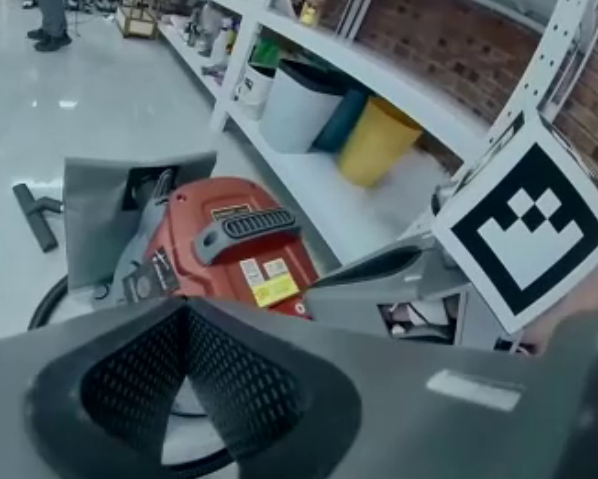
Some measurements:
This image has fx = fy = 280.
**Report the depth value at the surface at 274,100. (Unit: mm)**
about 891 mm

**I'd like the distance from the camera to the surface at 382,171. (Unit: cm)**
about 103.4 cm

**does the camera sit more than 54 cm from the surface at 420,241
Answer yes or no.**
no

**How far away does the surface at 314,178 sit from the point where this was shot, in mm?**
about 970 mm

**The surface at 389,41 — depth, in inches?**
about 46.3 in

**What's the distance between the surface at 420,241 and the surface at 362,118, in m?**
about 0.858 m

